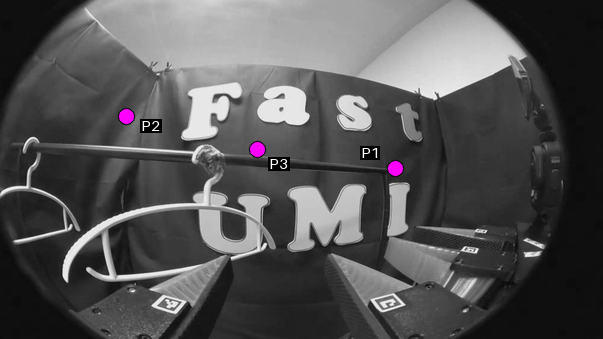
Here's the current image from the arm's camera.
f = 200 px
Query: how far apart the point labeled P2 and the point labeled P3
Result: Roughly 71.2 cm.
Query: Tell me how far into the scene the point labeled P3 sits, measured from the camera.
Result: Roughly 76.6 cm from the viewpoint.
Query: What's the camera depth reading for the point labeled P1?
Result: About 85.5 cm from the camera.
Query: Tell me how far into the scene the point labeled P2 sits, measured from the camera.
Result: It's about 60.6 cm away.
